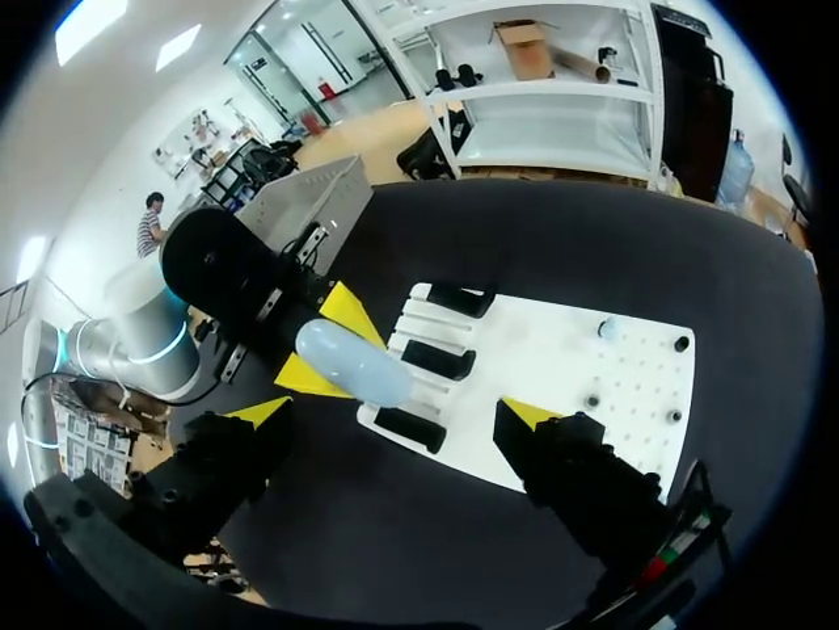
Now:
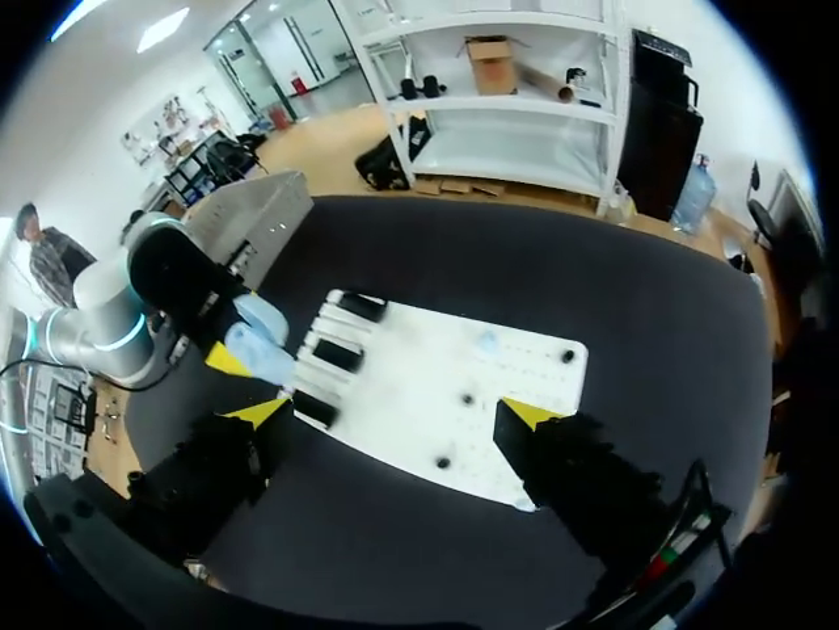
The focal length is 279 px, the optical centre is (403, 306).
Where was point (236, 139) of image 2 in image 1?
[271, 146]
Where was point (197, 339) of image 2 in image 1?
[256, 348]
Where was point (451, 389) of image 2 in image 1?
[574, 389]
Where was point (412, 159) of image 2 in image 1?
[456, 151]
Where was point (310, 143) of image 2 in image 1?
[345, 146]
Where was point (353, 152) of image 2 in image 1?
[392, 151]
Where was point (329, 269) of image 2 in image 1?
[405, 263]
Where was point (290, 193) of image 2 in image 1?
[347, 183]
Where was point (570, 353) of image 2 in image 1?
[684, 340]
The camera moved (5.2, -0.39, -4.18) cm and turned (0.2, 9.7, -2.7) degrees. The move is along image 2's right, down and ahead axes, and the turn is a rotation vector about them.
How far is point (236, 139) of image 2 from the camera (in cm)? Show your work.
Same point in image 1: (271, 146)
Lens distortion: too large to triangulate
Estimated depth ≈ 280.6 cm
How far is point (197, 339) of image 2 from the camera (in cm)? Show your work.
Same point in image 1: (256, 348)
Lens distortion: too large to triangulate
Estimated depth ≈ 19.6 cm
